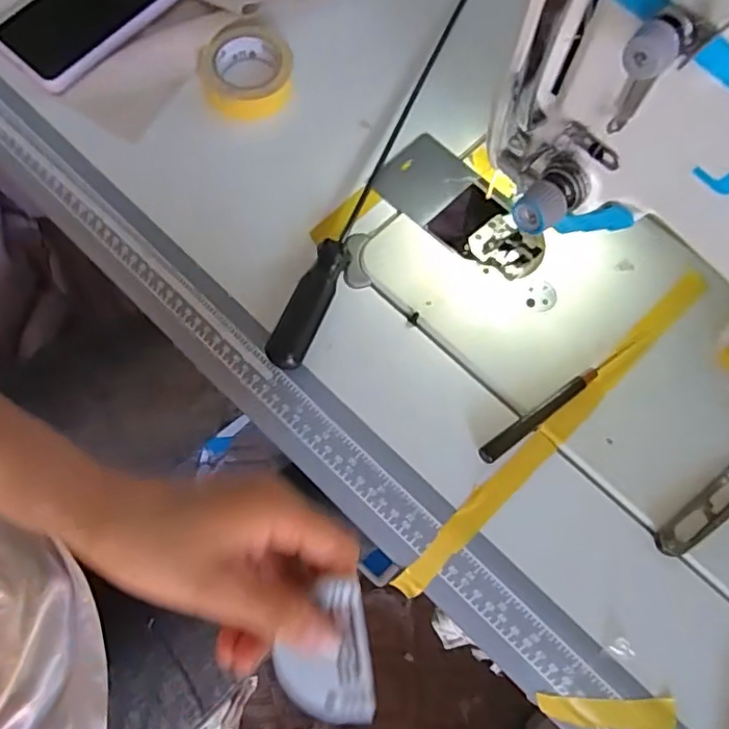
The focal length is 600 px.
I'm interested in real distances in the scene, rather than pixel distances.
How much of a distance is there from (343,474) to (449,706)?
2.658ft

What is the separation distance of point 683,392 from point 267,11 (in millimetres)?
412

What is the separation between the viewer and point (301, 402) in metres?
0.392

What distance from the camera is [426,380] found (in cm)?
39.8

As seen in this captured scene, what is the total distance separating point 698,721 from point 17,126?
1.993 feet

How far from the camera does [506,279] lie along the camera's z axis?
1.427 ft

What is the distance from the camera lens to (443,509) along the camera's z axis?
36.7 cm

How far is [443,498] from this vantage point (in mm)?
368

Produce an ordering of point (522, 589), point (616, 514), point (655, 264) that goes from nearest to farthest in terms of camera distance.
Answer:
1. point (522, 589)
2. point (616, 514)
3. point (655, 264)

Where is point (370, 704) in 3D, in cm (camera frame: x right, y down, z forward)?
(0.3, 15.5, 25.4)

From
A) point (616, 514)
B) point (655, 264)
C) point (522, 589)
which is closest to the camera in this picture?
point (522, 589)

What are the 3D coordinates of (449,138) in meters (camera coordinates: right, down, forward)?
(0.062, -0.166, 0.480)

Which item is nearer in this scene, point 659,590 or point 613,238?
point 659,590

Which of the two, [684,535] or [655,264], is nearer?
[684,535]

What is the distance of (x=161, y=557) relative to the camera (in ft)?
0.786

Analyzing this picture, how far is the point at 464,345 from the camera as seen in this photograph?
0.411m

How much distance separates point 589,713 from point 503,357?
0.224 metres

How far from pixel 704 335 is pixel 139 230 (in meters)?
0.395

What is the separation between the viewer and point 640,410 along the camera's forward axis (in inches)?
15.71

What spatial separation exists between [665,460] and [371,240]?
24.3cm

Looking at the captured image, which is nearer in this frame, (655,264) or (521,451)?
(521,451)

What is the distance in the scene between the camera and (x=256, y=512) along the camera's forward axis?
0.254 m

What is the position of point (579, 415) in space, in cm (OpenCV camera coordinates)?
(13.7, 3.5, 39.1)
